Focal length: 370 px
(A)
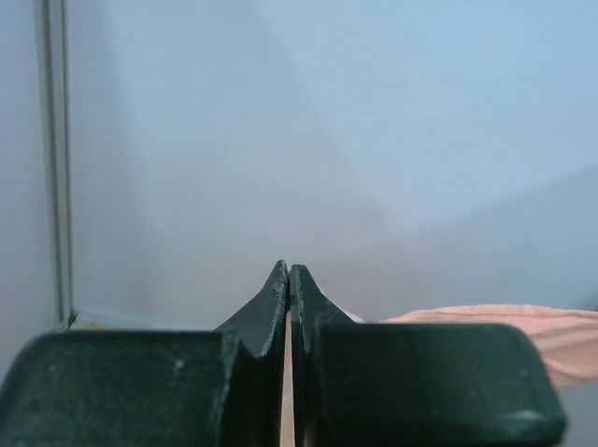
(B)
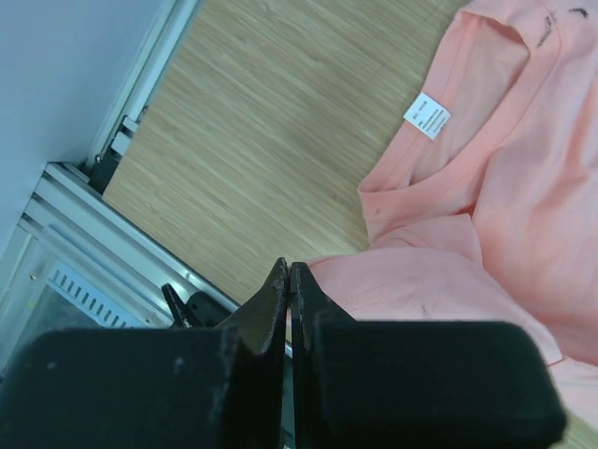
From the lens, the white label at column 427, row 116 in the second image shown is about 30.9 cm away.
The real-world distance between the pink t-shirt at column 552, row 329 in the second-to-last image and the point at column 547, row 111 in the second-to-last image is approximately 38.6 cm.
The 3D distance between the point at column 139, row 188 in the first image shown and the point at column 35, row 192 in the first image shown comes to 16.1 cm.
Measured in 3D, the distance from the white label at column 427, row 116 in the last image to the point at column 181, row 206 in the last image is 25.3 cm.
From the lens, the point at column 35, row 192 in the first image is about 58.3 cm away.
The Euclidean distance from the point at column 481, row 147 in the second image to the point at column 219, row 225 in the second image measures 25.6 cm.
